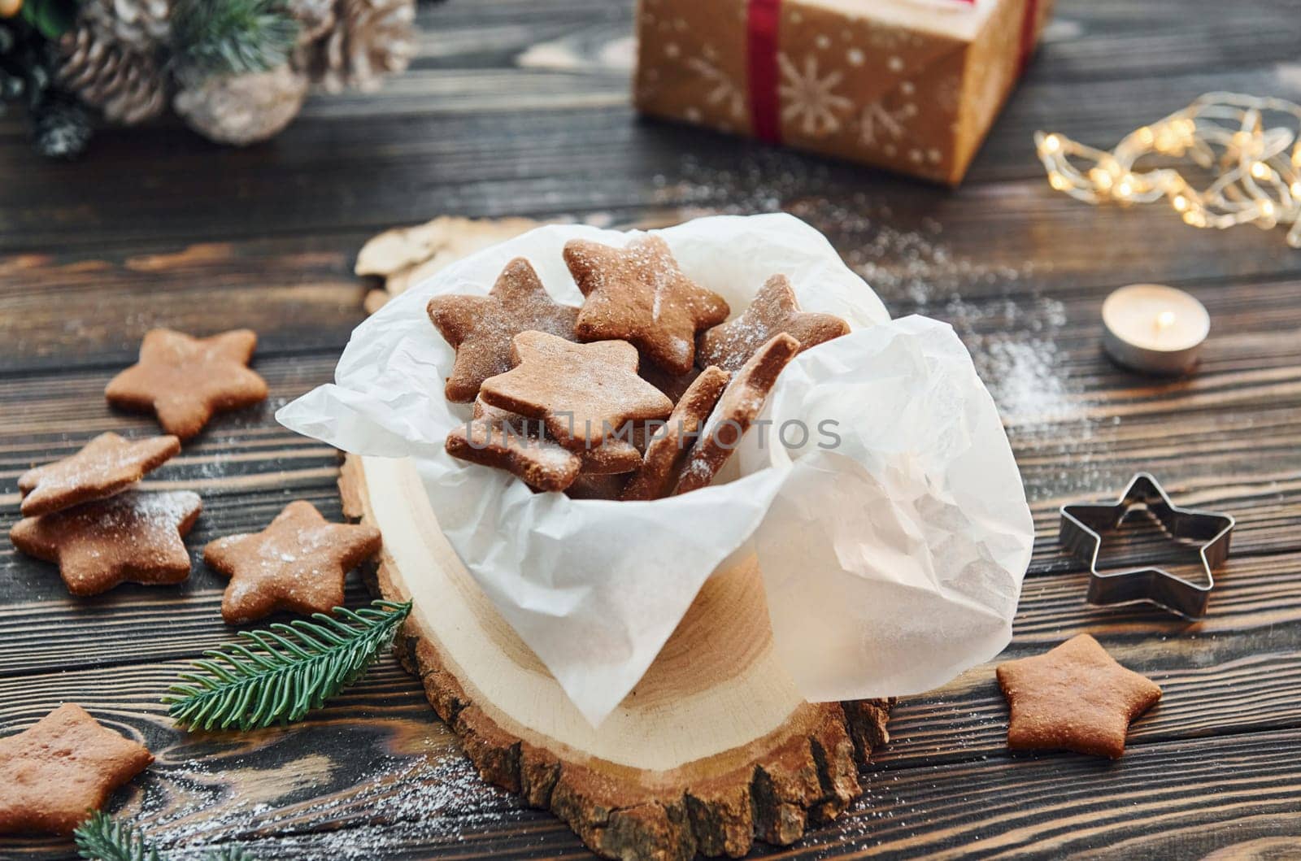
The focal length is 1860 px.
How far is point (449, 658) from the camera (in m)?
0.586
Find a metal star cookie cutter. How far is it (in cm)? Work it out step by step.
Pixel: (1148, 578)
Edges: (1062, 527), (1223, 563)
Size in the image = √((1223 - 1062)² + (563 - 527)²) = 165 px
Real size ≈ 5.6 cm
Distance = focal length × real size / size in the image = 1860 × 5.6 / 165 = 63.1 cm
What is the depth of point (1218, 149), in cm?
81.7
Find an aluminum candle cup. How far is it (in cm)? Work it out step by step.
Pixel: (1155, 328)
Edges: (1103, 316), (1205, 340)
Size in the image = √((1205 - 1103)² + (340 - 316)²) = 105 px
Real size ≈ 4.0 cm
Distance = focal length × real size / size in the image = 1860 × 4.0 / 105 = 70.9 cm
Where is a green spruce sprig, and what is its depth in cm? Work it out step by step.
Pixel: (283, 669)
Edges: (168, 713), (410, 611)
Size in the image = √((410 - 168)² + (713 - 611)²) = 263 px
Real size ≈ 8.2 cm
Distance = focal length × real size / size in the image = 1860 × 8.2 / 263 = 58.0 cm
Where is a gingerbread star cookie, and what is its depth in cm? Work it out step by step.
Pixel: (115, 540)
Edges: (13, 545), (189, 531)
Size in the image = √((189 - 13)² + (545 - 531)²) = 177 px
Real size ≈ 5.9 cm
Distance = focal length × real size / size in the image = 1860 × 5.9 / 177 = 62.0 cm
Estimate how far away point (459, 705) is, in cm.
57.5
